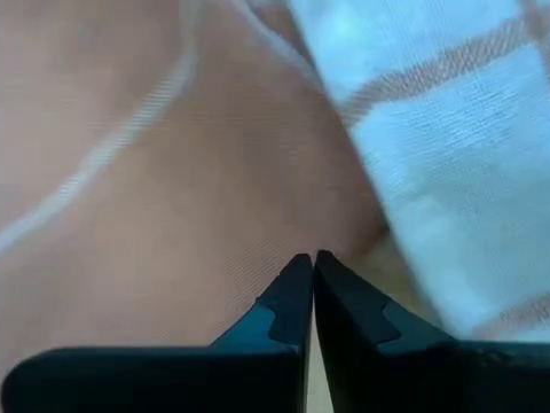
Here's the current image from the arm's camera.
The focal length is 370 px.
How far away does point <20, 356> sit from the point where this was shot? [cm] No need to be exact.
17 cm or so.

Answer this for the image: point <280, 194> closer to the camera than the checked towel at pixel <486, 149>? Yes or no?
no

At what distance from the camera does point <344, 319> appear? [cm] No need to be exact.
Estimated at 7 cm.

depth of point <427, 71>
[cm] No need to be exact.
I'd say 10 cm.

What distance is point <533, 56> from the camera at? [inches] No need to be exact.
Estimated at 4 in.

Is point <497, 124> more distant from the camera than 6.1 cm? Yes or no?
yes

